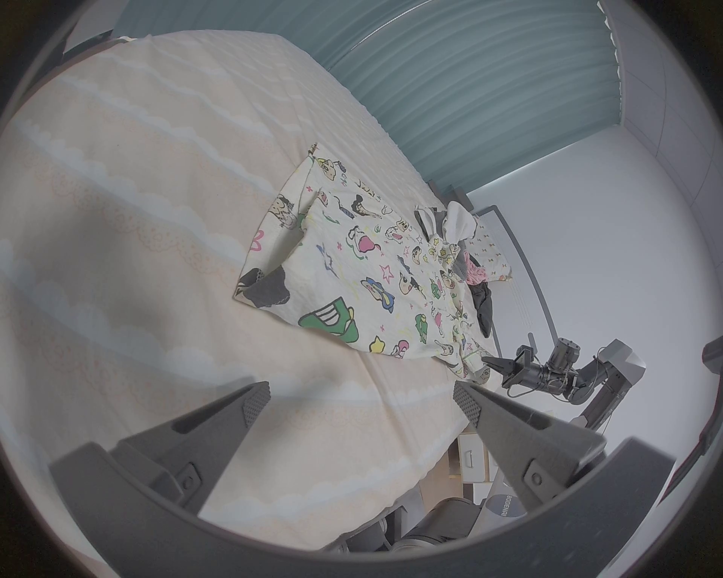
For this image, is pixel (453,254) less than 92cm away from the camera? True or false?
True.

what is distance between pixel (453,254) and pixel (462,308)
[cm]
~16cm.

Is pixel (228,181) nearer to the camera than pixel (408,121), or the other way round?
Pixel (228,181).

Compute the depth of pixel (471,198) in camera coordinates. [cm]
~171cm.

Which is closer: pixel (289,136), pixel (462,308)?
Pixel (289,136).

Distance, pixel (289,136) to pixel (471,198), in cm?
~205cm.

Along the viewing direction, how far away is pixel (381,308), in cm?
~19cm.

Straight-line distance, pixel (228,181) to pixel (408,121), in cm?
~155cm.

